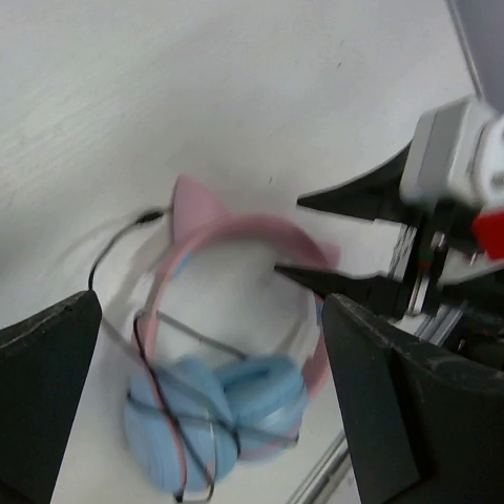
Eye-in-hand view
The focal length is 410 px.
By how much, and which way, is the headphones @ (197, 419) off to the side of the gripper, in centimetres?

1.1 centimetres left

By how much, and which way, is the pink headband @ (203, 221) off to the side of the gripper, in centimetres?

1.2 centimetres left

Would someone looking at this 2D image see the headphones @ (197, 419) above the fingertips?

no

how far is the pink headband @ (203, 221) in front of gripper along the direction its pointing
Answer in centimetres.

roughly 14.1 centimetres

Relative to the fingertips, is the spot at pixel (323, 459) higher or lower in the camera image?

lower

